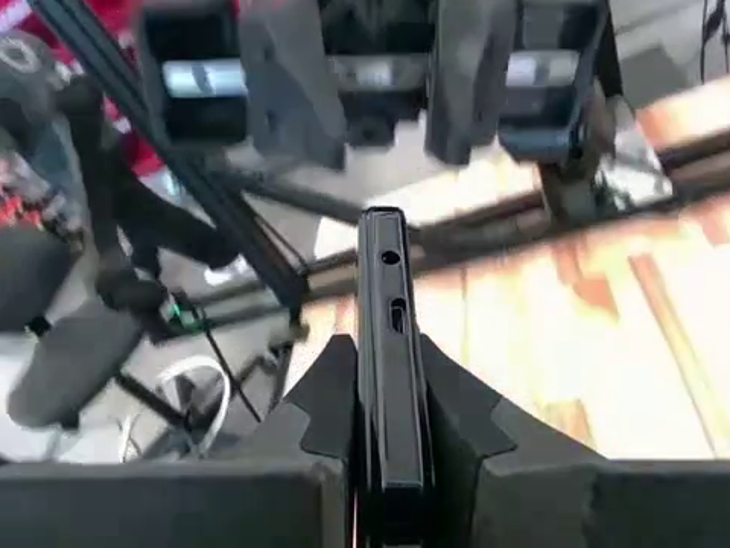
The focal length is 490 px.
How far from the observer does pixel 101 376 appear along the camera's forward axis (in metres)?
1.236

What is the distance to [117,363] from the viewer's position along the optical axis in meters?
1.263

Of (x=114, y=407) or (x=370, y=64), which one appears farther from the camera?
(x=114, y=407)

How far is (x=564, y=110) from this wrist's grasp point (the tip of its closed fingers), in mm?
165

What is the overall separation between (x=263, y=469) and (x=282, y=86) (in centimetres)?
16.1

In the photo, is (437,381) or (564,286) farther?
(564,286)

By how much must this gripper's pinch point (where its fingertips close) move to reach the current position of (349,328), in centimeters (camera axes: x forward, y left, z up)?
(50.2, 2.4, -4.8)

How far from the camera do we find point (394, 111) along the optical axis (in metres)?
0.220

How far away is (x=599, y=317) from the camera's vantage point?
474mm

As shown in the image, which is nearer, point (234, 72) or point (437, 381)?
point (437, 381)

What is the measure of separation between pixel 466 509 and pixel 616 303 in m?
0.469

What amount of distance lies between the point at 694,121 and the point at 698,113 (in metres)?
0.014

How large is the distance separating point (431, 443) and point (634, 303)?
1.509 ft

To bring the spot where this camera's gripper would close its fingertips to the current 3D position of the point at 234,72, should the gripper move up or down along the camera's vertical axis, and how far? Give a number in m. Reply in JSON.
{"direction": "up", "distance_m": 0.101}

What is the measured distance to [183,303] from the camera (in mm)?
744

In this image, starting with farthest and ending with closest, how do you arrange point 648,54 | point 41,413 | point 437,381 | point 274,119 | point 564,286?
point 648,54 > point 41,413 > point 564,286 > point 274,119 > point 437,381

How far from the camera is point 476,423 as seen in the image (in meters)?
0.067

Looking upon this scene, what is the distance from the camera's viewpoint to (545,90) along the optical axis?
0.218 m

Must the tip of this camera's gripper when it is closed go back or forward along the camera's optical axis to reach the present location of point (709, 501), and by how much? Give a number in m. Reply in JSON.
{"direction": "back", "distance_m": 0.073}

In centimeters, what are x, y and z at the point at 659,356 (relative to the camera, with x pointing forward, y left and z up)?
(42.5, -24.5, -6.9)

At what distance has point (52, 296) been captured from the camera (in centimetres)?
151.6

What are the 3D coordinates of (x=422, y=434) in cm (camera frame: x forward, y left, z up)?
(7.3, -0.8, -2.3)

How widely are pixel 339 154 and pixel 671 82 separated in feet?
6.280

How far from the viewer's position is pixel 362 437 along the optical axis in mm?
73

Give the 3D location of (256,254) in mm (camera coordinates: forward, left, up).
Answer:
(590, 132, 23)

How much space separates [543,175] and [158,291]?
542 millimetres

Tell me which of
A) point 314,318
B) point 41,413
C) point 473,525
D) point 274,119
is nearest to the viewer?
point 473,525
